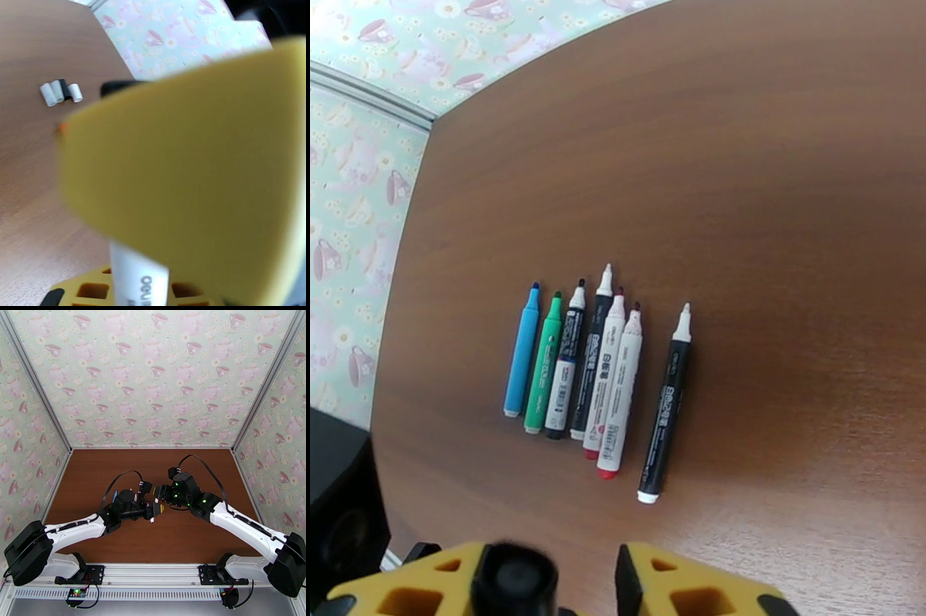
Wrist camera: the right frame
Q1. So is the black stub at (x=513, y=580) left of the fingers, or right of them?
A1. left

Q2. From the camera, how far is the black stub at (x=513, y=580)? (Unit: cm)
A2. 6.8 cm

